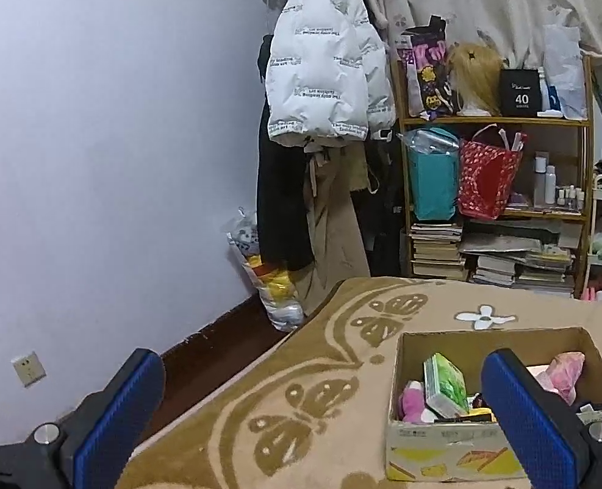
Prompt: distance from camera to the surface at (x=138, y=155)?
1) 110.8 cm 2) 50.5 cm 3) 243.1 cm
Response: 1)

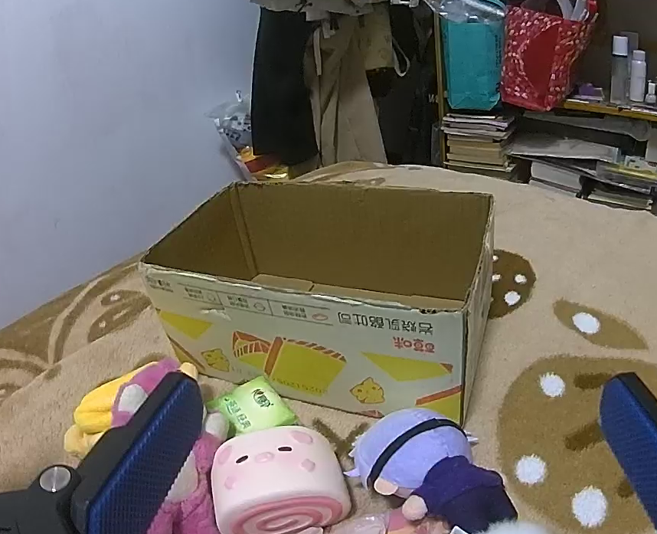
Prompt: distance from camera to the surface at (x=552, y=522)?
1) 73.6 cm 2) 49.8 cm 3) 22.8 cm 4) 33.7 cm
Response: 3)

